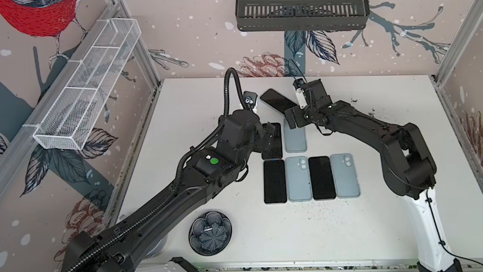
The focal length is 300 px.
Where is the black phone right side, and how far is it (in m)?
(320, 170), 0.969 m
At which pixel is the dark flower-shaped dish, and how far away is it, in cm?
(209, 233), 83.7 cm
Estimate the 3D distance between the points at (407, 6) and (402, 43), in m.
0.166
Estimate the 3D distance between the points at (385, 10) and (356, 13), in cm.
15.9
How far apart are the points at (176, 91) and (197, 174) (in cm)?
78.2
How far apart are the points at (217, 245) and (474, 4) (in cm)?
112.5
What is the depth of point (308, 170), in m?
0.968
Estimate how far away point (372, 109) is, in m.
1.149
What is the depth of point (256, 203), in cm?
90.6
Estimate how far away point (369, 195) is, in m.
0.920
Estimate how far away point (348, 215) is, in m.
0.887
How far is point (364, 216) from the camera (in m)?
0.885
